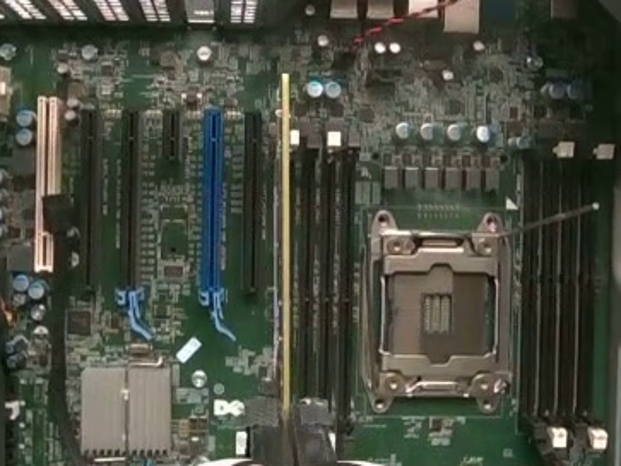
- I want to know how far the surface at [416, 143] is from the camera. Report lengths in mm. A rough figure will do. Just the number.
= 353
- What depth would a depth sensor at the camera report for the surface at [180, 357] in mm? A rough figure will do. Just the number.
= 342
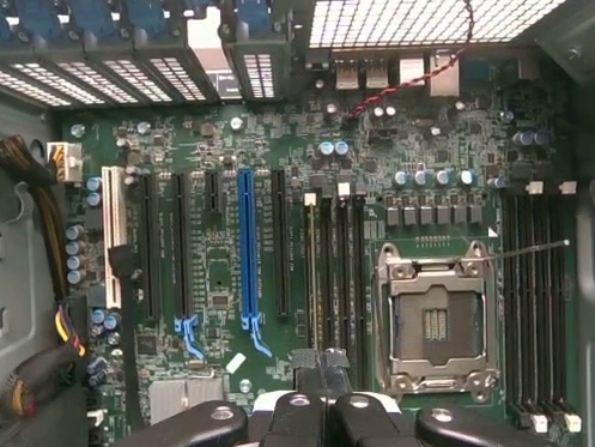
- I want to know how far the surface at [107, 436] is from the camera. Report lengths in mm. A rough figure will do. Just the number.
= 301
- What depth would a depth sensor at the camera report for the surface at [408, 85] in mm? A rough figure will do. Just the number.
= 277
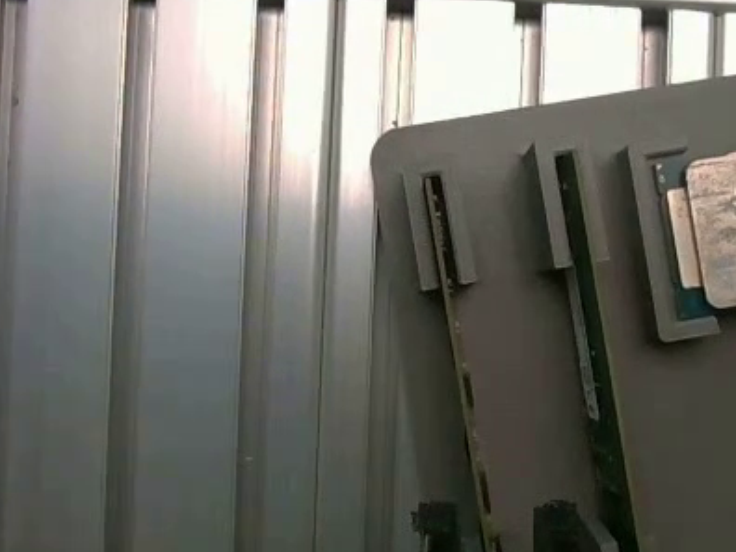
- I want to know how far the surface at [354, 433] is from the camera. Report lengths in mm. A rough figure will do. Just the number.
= 224
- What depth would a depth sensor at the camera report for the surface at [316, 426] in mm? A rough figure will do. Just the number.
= 225
